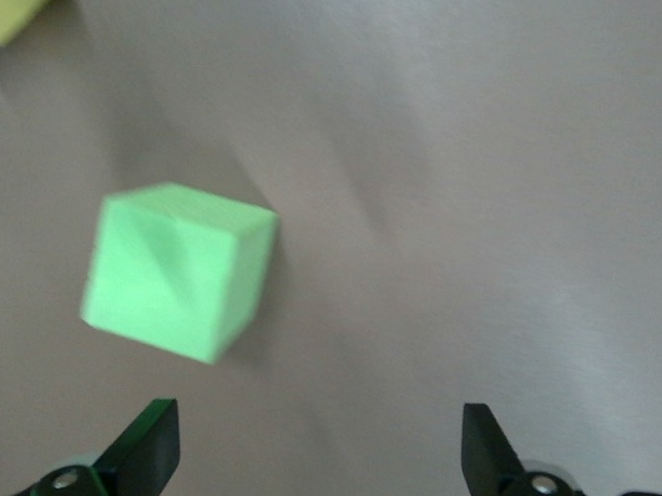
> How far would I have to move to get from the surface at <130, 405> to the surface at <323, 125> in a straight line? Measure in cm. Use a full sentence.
distance from the surface at <130, 405> to the surface at <323, 125> is roughly 20.5 cm
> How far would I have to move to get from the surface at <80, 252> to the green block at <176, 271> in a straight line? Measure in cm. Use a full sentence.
distance from the surface at <80, 252> to the green block at <176, 271> is roughly 11.0 cm
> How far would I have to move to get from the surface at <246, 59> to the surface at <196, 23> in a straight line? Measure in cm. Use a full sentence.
distance from the surface at <246, 59> to the surface at <196, 23> is roughly 3.1 cm
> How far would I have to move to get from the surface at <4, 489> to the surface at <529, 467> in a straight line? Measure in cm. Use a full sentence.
distance from the surface at <4, 489> to the surface at <529, 467> is roughly 33.7 cm
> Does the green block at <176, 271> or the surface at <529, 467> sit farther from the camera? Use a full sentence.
Ranking the green block at <176, 271> and the surface at <529, 467> by depth, the farther comes out as the surface at <529, 467>.
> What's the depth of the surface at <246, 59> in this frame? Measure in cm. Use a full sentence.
The range from the camera to the surface at <246, 59> is 24.2 cm.
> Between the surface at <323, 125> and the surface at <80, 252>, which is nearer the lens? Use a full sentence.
Checking the surface at <80, 252> against the surface at <323, 125>, the one with less depth is the surface at <323, 125>.
